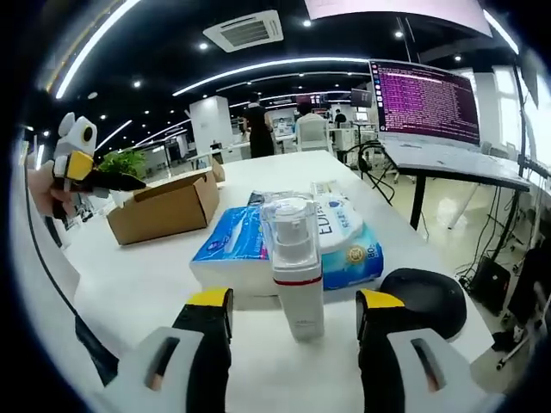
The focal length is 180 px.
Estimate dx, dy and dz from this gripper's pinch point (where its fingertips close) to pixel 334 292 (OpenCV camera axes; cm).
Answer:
(3.5, 3.1, 4.4)

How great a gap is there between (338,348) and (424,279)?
0.102m

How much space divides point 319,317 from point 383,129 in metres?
0.459

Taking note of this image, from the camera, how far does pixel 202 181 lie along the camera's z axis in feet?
1.184

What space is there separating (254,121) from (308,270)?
9.763 feet

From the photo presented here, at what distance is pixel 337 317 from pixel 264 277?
8.0cm

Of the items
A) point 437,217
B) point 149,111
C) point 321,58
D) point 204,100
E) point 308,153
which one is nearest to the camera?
point 308,153

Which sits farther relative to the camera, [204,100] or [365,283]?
[204,100]

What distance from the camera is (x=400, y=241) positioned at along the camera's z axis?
22.4 centimetres

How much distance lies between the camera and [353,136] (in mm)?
4848

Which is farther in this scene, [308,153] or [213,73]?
[213,73]

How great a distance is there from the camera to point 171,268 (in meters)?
0.233

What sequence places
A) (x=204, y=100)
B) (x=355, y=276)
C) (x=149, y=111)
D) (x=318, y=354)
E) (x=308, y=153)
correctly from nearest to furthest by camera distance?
(x=318, y=354), (x=355, y=276), (x=308, y=153), (x=149, y=111), (x=204, y=100)

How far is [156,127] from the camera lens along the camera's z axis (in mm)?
4459

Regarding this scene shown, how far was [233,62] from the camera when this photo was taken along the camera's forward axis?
9.028 ft

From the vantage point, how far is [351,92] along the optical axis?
104.01 inches

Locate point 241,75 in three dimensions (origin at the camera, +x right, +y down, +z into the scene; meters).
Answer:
(-1.308, -3.646, 3.740)

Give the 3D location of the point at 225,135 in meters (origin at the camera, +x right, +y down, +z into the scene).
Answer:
(-2.148, -2.488, 5.355)

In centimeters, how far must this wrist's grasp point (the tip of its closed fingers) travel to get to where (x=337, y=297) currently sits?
6.3

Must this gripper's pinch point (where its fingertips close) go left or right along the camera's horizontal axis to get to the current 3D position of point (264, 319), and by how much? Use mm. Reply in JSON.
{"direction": "left", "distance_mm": 36}

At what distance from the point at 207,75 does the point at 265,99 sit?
2.694 meters

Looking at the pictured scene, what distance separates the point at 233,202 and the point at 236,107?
6643 millimetres

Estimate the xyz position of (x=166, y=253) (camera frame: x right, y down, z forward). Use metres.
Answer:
(-0.228, 0.079, 0.271)

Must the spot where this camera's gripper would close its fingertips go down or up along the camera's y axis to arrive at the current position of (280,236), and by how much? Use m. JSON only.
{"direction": "up", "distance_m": 0.043}

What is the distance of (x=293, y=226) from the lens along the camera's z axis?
0.083 m

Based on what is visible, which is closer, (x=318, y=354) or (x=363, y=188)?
(x=318, y=354)

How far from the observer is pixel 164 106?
3610mm
